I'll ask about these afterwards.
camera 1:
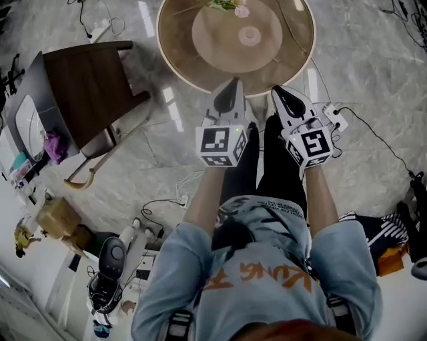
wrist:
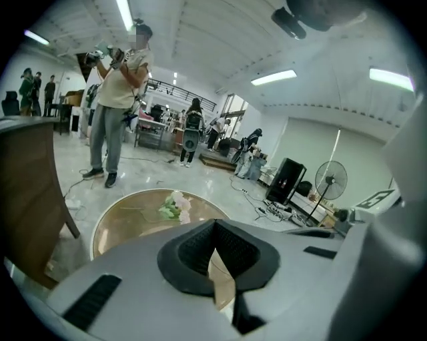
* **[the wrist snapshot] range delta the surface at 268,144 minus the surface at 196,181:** 139 centimeters
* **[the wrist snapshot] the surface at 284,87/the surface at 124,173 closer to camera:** the surface at 124,173
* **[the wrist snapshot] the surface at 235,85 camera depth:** 267 centimeters
